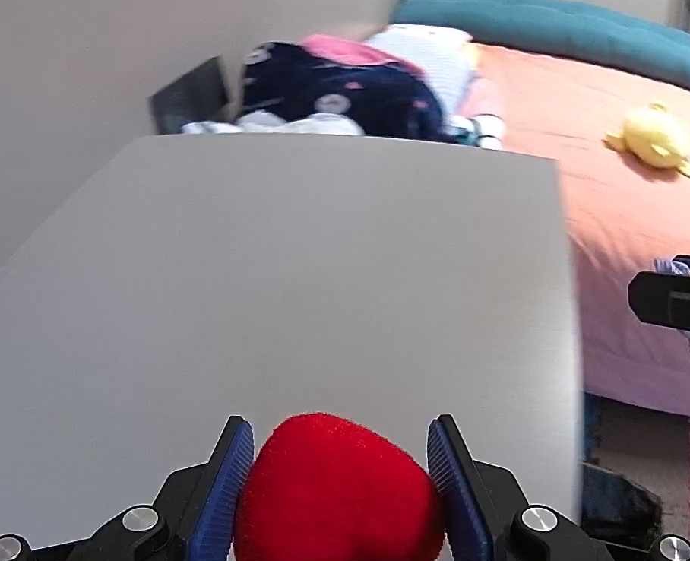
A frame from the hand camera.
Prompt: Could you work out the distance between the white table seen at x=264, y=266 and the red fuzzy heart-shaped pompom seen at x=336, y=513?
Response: 0.257 meters

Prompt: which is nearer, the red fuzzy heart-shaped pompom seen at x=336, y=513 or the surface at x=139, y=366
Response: the red fuzzy heart-shaped pompom seen at x=336, y=513

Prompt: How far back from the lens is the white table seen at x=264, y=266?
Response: 0.331 meters

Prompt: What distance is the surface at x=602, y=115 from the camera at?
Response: 1.168 meters

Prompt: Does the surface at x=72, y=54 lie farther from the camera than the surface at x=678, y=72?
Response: no

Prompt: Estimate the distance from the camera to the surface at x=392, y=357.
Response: 0.263 meters

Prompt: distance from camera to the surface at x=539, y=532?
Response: 0.067 meters

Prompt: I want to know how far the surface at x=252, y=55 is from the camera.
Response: 0.667 meters

